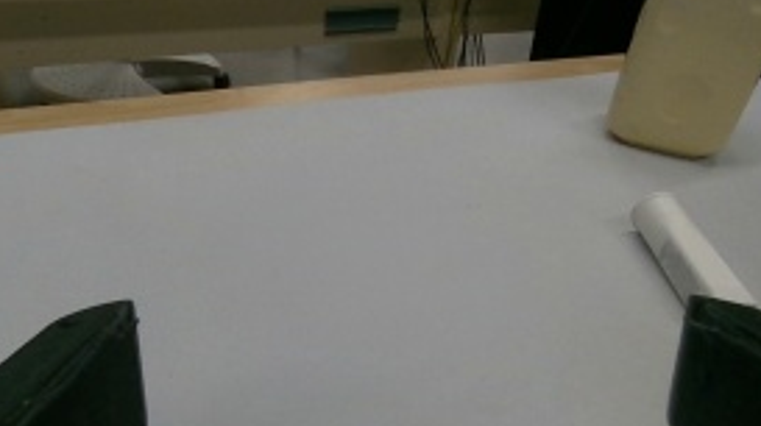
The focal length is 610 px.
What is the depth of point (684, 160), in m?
0.426
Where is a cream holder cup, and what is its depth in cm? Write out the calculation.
Position in the image: (715, 15)
Edge pixels: (635, 35), (757, 81)
Span in the image = √((757 - 635)² + (81 - 35)²) = 130 px
Physical span ≈ 8.2 cm
Depth = focal length · physical span / span in the image = 610 · 8.2 / 130 = 38.5 cm
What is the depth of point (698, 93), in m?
0.398
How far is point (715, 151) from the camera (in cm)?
42.3
